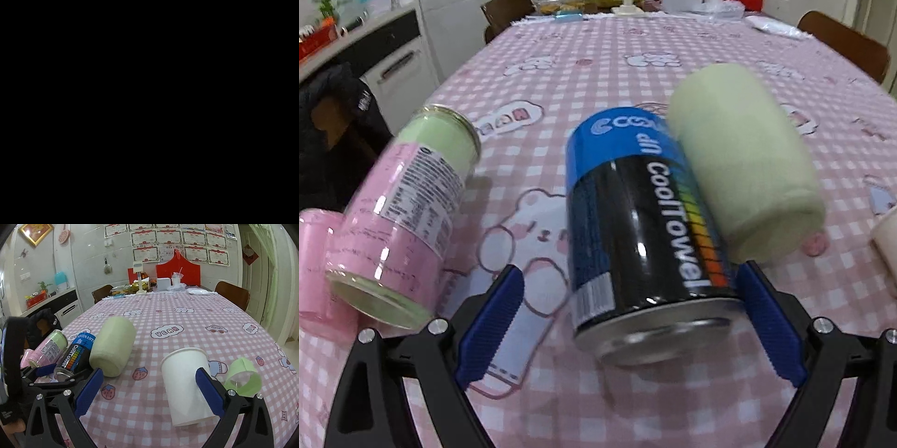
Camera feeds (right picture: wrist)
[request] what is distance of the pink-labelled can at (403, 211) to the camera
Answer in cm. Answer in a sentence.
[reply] Looking through the camera, the pink-labelled can at (403, 211) is about 10.4 cm away.
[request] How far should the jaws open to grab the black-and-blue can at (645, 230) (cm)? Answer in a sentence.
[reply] Width-wise, the black-and-blue can at (645, 230) comes in at 5.5 cm.
